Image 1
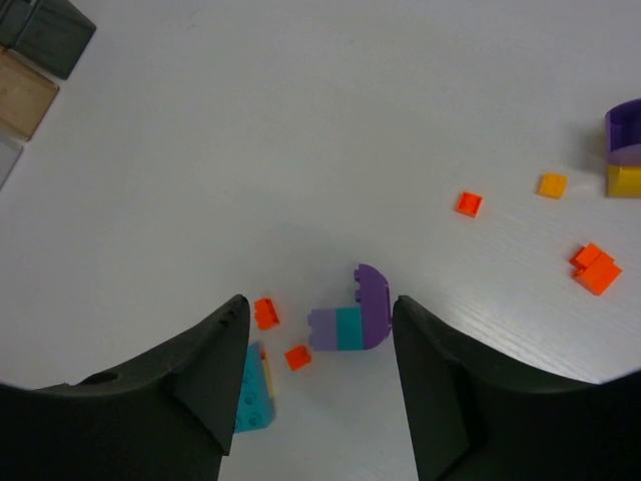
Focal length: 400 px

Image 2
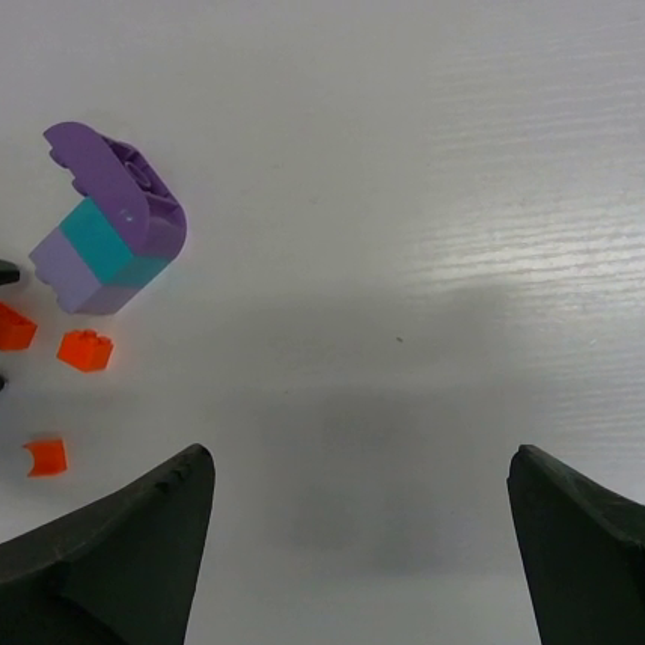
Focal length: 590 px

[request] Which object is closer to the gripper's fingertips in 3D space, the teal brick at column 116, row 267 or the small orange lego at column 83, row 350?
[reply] The teal brick.
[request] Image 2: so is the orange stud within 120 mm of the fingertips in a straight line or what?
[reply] No.
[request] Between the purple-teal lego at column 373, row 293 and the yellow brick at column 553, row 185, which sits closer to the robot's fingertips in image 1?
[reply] The purple-teal lego.
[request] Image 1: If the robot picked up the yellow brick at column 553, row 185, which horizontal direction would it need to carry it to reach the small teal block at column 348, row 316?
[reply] Left.
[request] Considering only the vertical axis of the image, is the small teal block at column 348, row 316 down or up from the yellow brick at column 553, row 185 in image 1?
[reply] Down.
